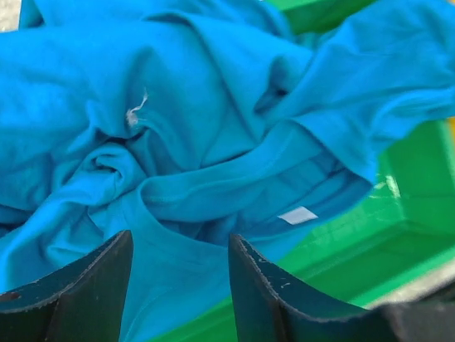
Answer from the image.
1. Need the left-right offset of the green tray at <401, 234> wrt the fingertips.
It's 21.5 centimeters to the right.
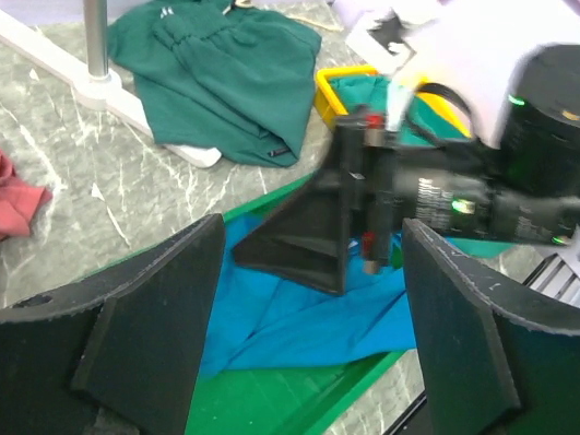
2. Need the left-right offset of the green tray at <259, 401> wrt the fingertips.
It's 6.9 centimeters to the left.
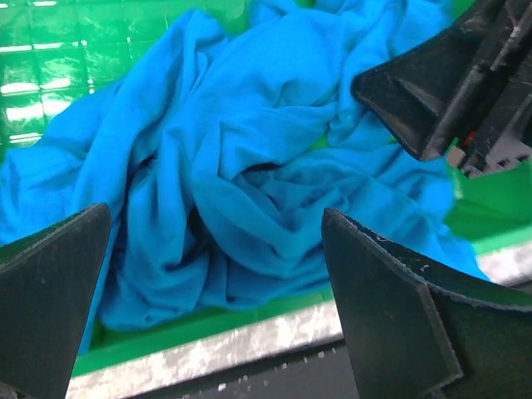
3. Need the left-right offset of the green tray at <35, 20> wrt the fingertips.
It's 11.3 centimeters to the left.
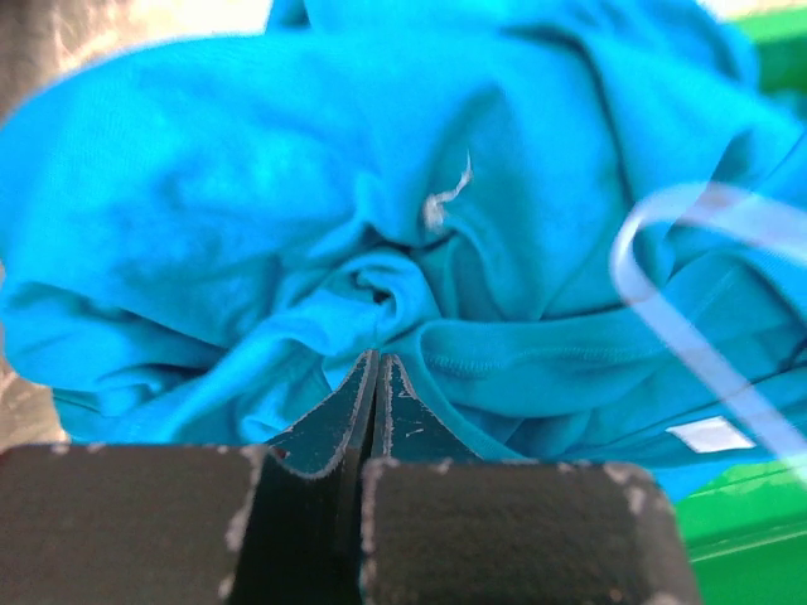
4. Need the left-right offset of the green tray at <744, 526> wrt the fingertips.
It's 17.6 centimeters to the right.
